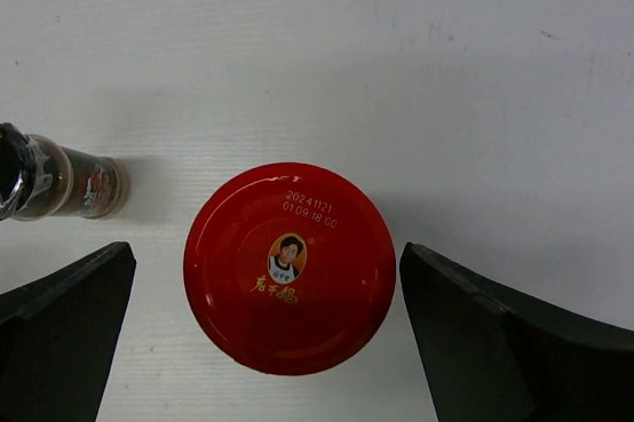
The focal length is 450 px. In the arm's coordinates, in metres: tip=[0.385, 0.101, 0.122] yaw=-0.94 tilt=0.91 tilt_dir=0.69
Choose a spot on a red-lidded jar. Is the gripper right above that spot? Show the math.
Red-lidded jar: at (290, 268)
Going straight down, the gripper lands at: (264, 252)
Gap right in the image ≈ 0.009 m
Gap up in the image ≈ -0.004 m
Image right, in the arm's axes = (cos(yaw), sin(yaw)) = (cos(-0.94), sin(-0.94)) = (0.590, -0.808)
Image up, in the arm's axes = (-sin(yaw), cos(yaw)) = (0.808, 0.590)
Move = gap right · image right + gap up · image up = 0.009 · (0.590, -0.808) + (-0.004) · (0.808, 0.590) = (0.002, -0.010) m
Target = tip + move = (0.385, 0.101) + (0.002, -0.010) = (0.387, 0.091) m
Distance to move = √(0.002² + (-0.010)²) = 0.010 m
Lined up (within 0.02 m)? 0.010 < 0.02, so yes
